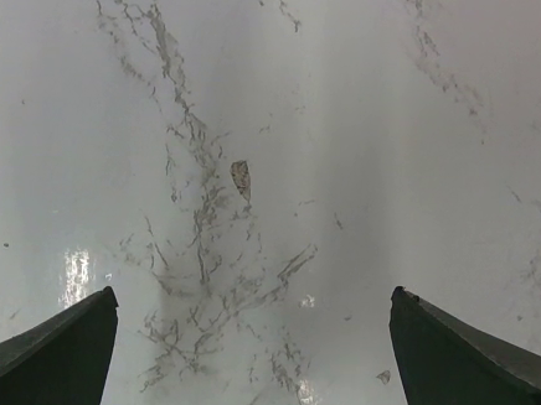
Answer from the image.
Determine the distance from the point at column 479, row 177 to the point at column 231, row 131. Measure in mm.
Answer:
98 mm.
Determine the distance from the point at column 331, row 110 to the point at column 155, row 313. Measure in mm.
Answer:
103 mm.
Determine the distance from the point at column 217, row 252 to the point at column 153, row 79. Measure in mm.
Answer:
70 mm.
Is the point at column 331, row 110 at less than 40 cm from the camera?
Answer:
Yes.
